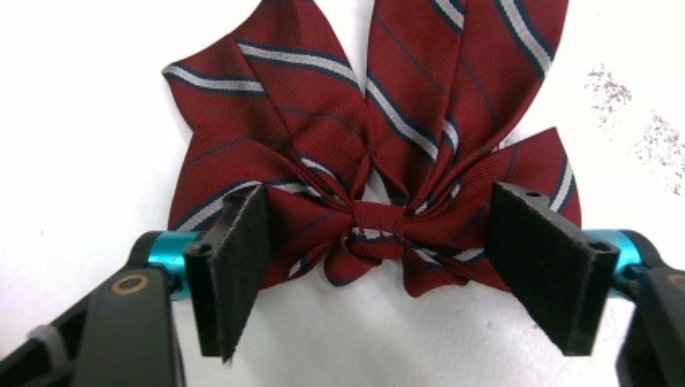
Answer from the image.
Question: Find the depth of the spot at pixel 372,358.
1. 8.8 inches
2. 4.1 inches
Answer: 2

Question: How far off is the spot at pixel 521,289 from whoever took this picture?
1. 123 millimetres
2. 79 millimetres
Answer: 2

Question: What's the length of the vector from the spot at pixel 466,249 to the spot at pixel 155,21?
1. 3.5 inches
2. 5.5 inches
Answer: 2

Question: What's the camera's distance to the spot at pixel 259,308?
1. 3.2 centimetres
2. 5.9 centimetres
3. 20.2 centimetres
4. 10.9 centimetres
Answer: 4

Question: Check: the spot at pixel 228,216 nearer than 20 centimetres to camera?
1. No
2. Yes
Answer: 2

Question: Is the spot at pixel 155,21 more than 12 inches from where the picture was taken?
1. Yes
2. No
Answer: 2

